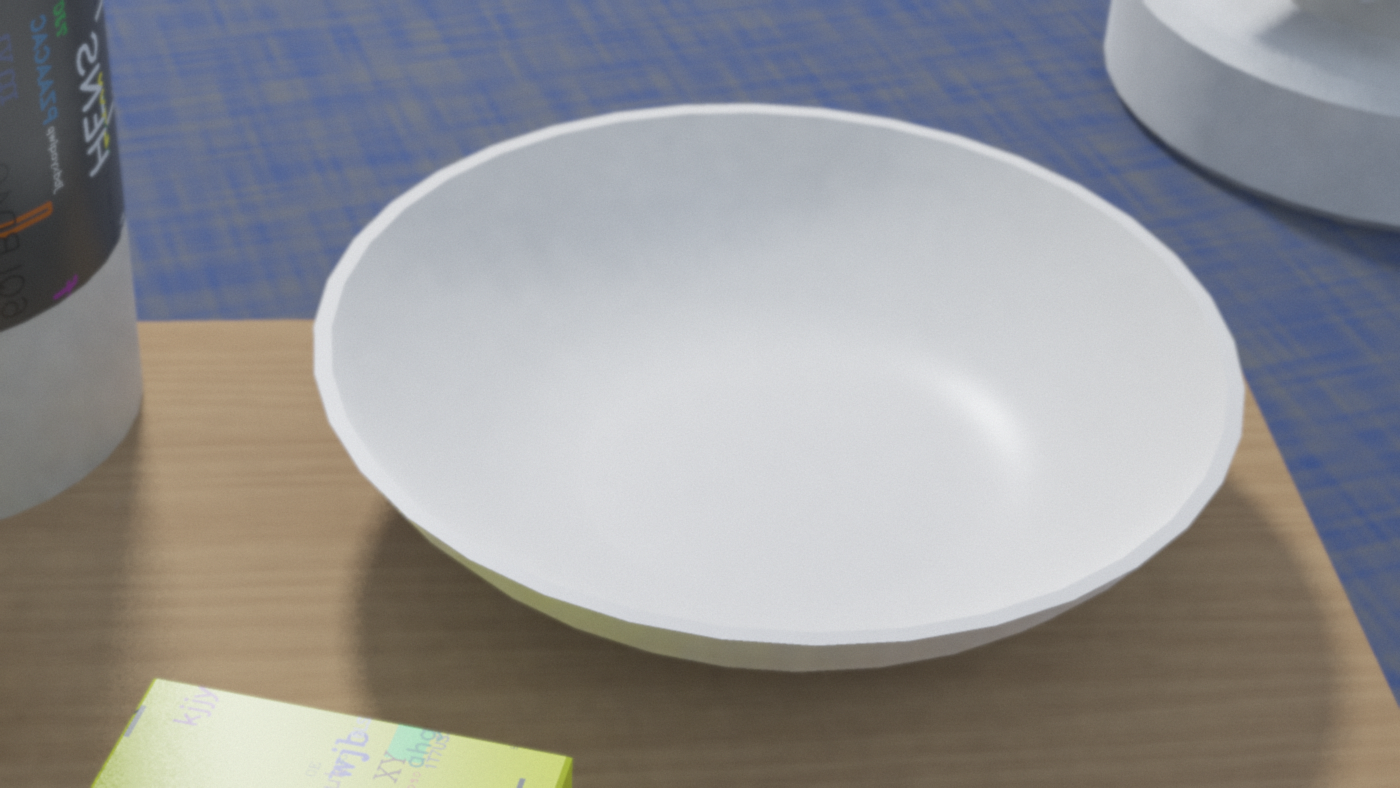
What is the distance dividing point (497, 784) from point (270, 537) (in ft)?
0.348

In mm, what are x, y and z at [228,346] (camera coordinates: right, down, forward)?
(-96, -10, 496)

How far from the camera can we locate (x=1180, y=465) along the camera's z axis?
0.433 m

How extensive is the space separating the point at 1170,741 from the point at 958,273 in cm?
12.1

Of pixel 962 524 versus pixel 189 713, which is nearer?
pixel 189 713

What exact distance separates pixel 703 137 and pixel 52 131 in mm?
144

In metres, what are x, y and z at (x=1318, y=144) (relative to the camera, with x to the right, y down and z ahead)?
(0.139, -0.056, 0.545)

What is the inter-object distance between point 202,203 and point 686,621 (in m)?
0.209

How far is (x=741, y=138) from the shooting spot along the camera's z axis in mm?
509

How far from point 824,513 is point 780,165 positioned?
3.50 inches

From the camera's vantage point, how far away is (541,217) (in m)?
0.495

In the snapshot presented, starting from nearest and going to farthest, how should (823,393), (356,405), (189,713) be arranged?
(189,713)
(356,405)
(823,393)

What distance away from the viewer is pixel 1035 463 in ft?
1.527

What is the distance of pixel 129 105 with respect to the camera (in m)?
0.572

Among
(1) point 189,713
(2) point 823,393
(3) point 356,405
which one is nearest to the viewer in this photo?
(1) point 189,713

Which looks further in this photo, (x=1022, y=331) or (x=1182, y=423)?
(x=1022, y=331)

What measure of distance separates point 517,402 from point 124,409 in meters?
0.075

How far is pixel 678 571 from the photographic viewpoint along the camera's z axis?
0.440 meters

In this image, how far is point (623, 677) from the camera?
422mm

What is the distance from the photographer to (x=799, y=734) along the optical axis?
1.356ft

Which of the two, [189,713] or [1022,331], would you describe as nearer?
[189,713]

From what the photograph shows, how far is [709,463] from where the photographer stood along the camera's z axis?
0.466 m

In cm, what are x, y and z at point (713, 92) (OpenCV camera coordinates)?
(0.3, -7.3, 59.1)
